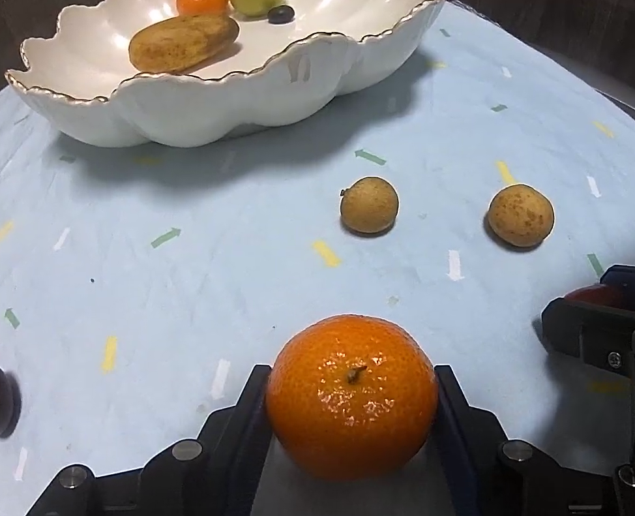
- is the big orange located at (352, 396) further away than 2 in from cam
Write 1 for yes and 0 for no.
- 1
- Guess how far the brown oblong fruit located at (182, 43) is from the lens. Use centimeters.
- 22.4 cm.
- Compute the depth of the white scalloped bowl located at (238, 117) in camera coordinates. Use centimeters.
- 16.5 cm.
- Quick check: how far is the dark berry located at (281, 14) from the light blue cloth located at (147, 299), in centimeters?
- 24.8 cm.
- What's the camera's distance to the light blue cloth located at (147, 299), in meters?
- 0.153 m.
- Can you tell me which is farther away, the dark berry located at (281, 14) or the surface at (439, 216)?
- The dark berry located at (281, 14).
